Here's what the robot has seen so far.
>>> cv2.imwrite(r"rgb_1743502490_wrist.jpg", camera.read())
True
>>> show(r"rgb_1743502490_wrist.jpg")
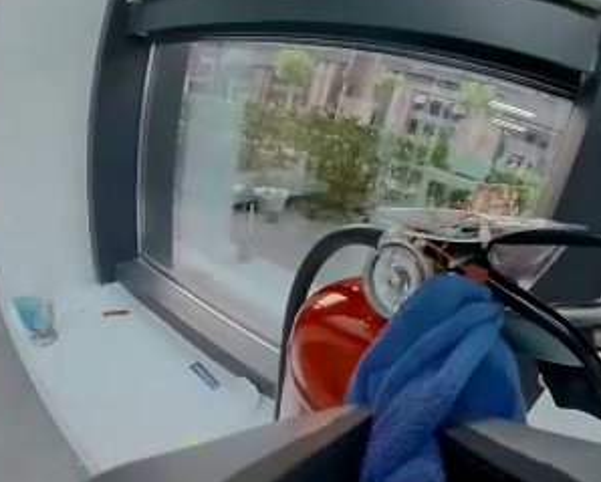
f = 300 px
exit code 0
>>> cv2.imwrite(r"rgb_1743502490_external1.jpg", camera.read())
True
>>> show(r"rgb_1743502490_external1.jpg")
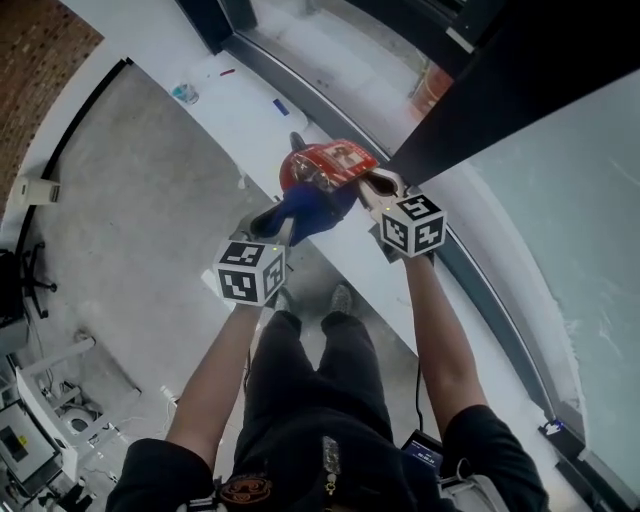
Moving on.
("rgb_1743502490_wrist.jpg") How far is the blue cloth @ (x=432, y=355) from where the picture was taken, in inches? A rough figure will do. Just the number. 3
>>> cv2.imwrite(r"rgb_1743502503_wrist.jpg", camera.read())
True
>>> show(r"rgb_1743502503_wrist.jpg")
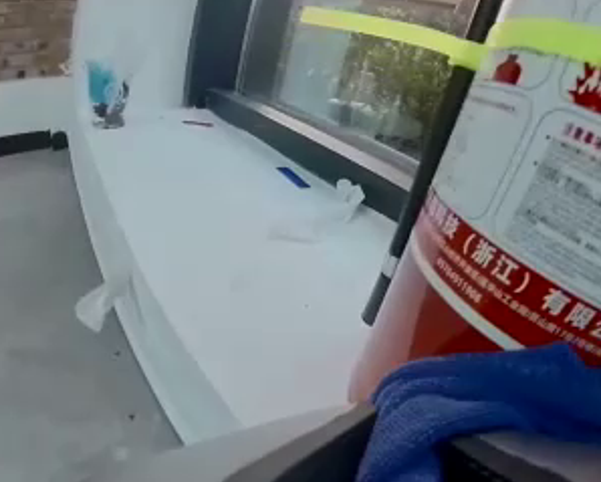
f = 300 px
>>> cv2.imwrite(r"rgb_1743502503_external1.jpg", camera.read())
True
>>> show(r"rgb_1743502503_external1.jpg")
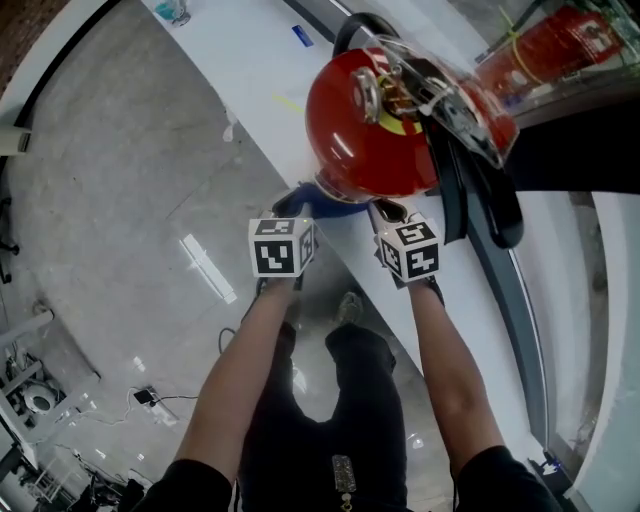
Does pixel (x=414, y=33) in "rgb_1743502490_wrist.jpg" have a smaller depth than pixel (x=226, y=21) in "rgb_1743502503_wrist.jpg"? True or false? true
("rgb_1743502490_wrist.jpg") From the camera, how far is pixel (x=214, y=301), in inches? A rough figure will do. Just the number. 29
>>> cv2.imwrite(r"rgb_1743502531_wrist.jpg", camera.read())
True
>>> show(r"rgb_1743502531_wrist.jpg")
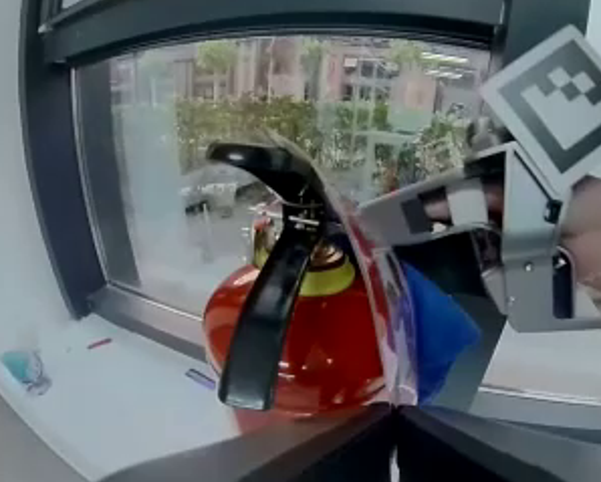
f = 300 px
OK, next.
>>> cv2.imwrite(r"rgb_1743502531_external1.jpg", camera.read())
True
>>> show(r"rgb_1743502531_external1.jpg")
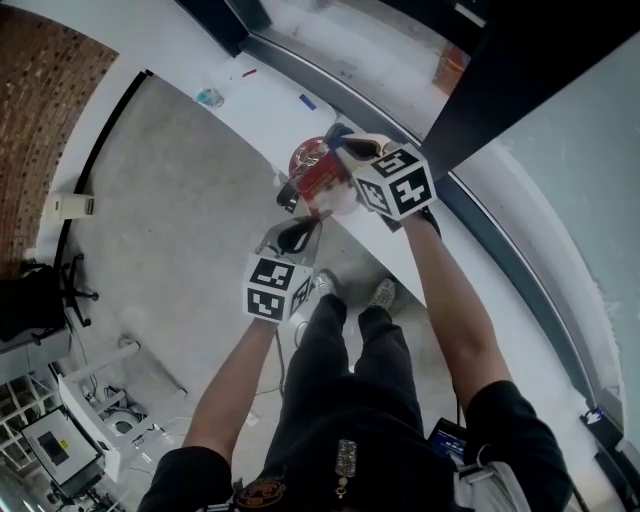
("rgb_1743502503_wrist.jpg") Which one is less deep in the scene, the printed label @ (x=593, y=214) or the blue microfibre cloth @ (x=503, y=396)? printed label
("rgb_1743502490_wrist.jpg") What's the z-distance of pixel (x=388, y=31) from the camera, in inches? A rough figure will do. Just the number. 12
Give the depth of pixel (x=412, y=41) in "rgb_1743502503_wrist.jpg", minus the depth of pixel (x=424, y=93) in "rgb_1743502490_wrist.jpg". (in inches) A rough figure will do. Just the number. -10
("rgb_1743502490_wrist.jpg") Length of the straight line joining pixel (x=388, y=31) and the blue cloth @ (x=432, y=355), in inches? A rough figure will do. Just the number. 14
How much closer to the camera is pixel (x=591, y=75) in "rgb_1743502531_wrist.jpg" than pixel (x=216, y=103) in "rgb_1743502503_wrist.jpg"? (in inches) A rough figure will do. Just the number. 25
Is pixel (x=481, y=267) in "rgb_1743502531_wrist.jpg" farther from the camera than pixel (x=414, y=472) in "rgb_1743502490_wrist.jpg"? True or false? true
